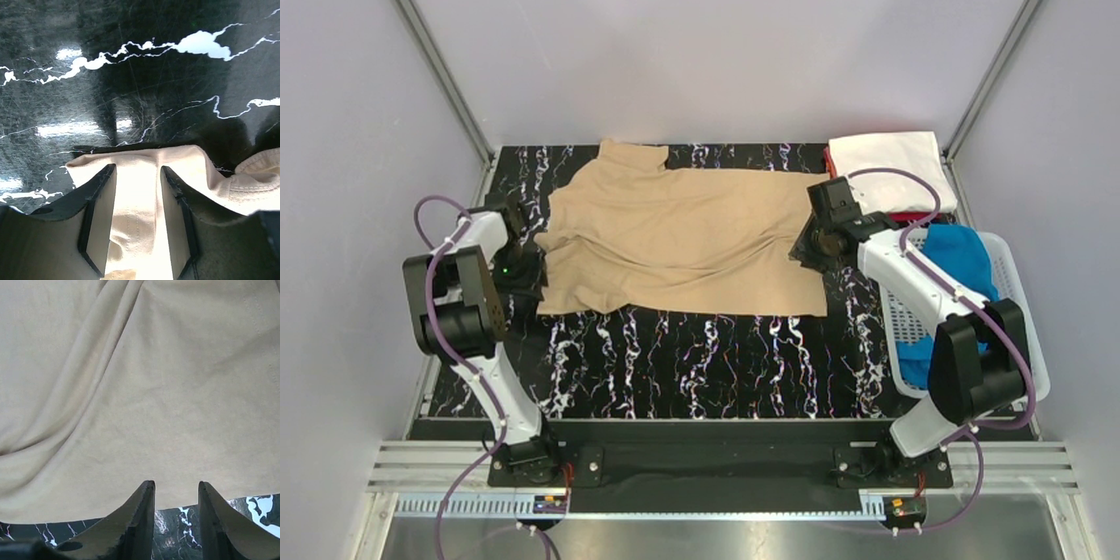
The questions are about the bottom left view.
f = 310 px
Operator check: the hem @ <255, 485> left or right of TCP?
right
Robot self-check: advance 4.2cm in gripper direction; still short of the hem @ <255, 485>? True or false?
True.
